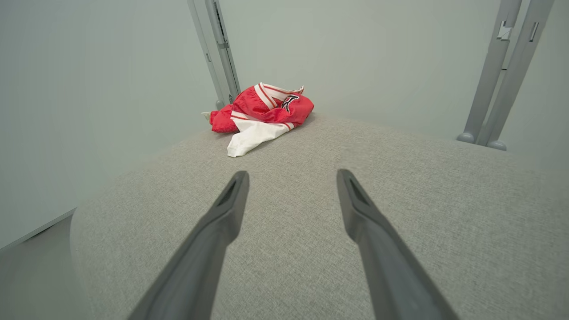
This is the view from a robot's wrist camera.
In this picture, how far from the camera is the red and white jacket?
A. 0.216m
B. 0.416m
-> B.
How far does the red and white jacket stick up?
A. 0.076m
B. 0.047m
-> A.
